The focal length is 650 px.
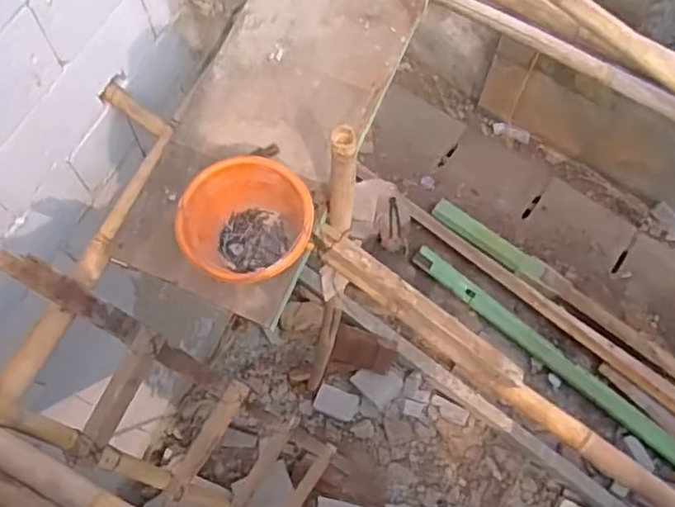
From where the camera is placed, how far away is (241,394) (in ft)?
6.930

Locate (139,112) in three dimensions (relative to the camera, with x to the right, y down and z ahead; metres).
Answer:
(-0.534, -0.379, 1.750)

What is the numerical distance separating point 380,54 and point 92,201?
938mm

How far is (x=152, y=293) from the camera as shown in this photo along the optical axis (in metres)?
2.649

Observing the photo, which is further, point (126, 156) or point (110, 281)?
point (110, 281)

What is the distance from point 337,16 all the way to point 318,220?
1.797 ft

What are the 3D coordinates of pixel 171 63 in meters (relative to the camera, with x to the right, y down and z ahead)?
(-0.505, -0.578, 1.975)

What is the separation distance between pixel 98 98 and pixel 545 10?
3.884 feet

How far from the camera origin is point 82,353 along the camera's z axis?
2.259 meters

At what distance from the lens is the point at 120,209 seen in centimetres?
155.4

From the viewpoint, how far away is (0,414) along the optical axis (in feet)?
4.284

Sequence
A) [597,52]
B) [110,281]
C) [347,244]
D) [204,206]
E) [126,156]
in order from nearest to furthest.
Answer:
[204,206] < [347,244] < [597,52] < [126,156] < [110,281]

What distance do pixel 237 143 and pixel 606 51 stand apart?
946mm

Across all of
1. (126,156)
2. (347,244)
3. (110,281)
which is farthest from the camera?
(110,281)

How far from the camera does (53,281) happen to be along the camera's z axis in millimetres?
1325

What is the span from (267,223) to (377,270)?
0.272 meters

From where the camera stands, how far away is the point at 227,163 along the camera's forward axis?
137.5 cm

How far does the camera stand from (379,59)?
5.270 feet

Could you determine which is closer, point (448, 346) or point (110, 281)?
point (448, 346)

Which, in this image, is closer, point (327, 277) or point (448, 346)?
point (448, 346)

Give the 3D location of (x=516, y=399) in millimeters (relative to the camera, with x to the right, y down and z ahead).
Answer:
(401, 325, 1451)

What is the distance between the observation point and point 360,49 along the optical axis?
1624 mm

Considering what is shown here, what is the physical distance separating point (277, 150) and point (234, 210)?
195 millimetres
